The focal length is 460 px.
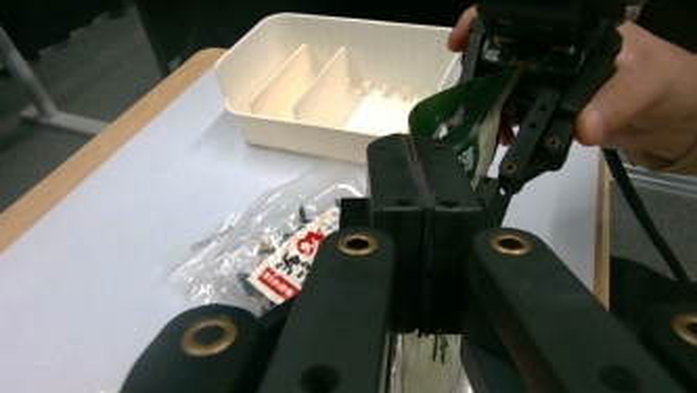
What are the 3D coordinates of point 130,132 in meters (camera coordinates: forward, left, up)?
(0.586, 0.272, 0.080)

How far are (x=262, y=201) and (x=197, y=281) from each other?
9.8cm

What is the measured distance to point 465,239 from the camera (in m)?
0.087

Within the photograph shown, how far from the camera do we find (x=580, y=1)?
0.604 ft

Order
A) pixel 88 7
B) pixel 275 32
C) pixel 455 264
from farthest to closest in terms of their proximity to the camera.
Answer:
pixel 88 7 → pixel 275 32 → pixel 455 264

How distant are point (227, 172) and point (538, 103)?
35.5 cm

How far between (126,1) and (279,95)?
2.521 meters

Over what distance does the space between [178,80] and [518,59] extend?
1.876ft

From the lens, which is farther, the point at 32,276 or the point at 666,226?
the point at 666,226

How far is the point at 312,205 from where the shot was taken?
0.424 m

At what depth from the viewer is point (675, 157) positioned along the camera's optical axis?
0.282 m

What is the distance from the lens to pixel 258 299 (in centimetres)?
34.8

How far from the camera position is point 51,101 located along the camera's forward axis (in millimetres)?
1768

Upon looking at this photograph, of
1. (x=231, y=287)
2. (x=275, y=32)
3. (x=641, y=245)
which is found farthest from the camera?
(x=641, y=245)

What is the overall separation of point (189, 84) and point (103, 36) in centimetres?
209.1

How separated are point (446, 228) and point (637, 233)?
1331mm

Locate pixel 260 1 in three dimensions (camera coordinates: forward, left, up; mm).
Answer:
(1266, 241, 540)

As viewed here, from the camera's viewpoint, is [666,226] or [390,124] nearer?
[390,124]

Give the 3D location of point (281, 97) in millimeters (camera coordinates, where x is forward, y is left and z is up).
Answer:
(513, 74, 111)

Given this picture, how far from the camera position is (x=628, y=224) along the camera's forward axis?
1.200 metres

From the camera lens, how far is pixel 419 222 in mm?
88

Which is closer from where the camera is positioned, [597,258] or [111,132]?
[597,258]

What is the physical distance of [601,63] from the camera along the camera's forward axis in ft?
0.645
